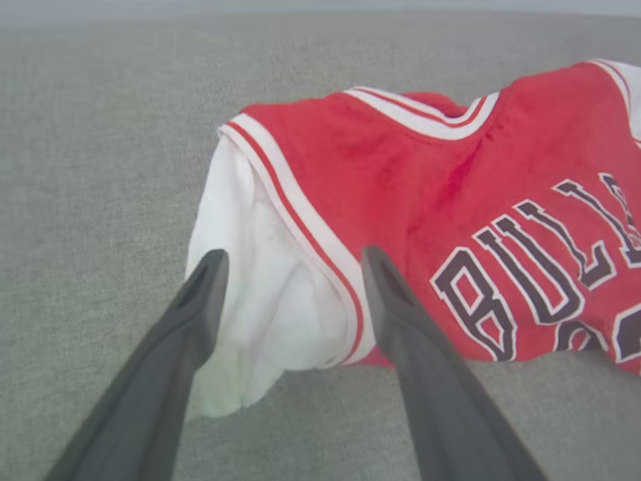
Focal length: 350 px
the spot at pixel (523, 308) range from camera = 167mm
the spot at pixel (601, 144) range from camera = 229mm
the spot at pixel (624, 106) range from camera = 245mm
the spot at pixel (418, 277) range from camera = 176mm
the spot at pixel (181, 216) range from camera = 185mm
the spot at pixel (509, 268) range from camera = 172mm
